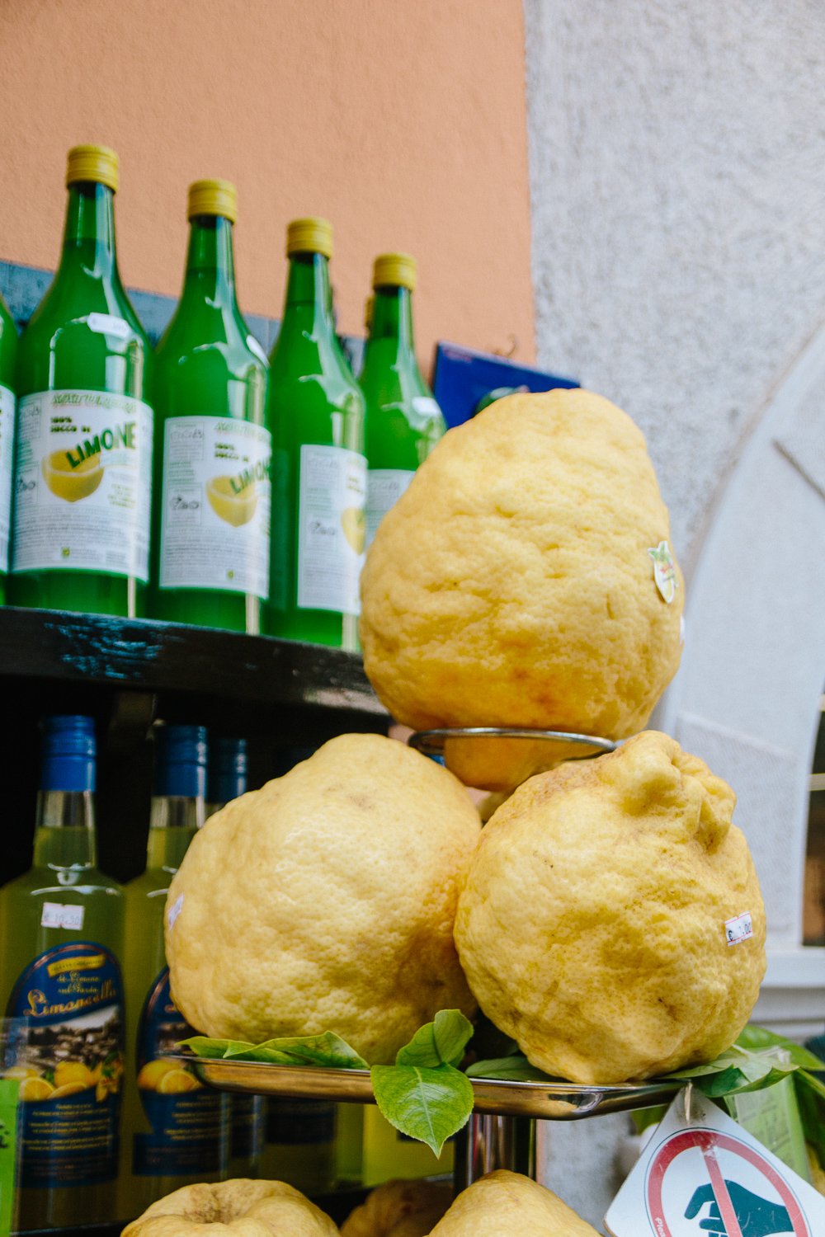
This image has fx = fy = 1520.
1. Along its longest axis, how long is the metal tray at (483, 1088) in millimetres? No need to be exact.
241 mm.
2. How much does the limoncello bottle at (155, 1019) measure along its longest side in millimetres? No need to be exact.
I'd put the limoncello bottle at (155, 1019) at 300 mm.
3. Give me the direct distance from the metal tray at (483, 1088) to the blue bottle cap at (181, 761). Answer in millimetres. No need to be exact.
Straight line: 331 mm.
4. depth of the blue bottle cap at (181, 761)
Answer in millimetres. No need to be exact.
The depth is 983 mm.
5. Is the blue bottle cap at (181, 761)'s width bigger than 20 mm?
Yep.
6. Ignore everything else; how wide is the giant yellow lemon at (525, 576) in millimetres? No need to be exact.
Around 176 mm across.
